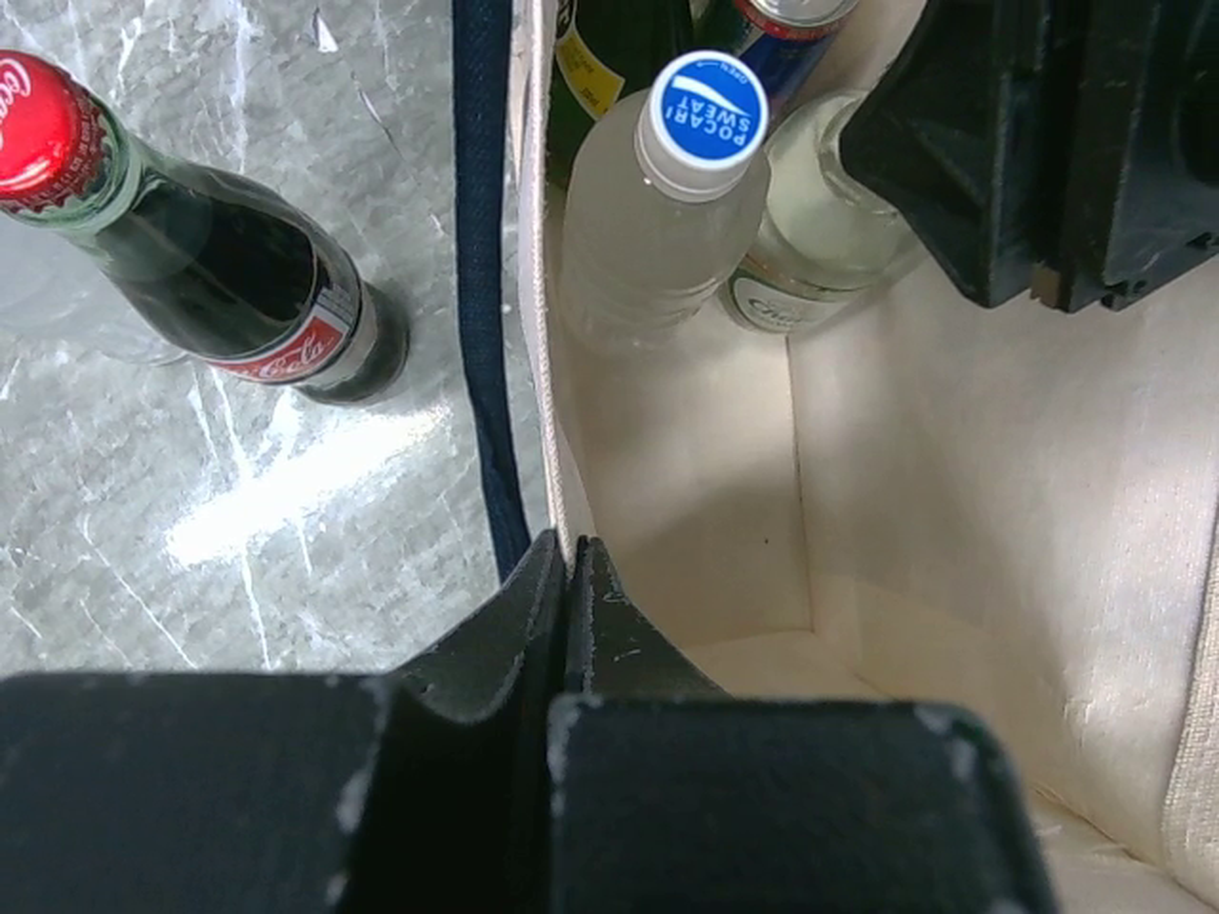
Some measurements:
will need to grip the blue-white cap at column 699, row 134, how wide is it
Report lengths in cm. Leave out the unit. 3
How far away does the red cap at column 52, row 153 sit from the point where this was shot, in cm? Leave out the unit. 13
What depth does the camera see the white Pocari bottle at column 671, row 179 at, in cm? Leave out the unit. 18
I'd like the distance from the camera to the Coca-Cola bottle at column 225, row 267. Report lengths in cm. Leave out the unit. 19
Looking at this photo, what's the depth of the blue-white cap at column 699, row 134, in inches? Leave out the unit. 7
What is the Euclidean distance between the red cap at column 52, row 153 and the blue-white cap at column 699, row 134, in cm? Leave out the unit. 13
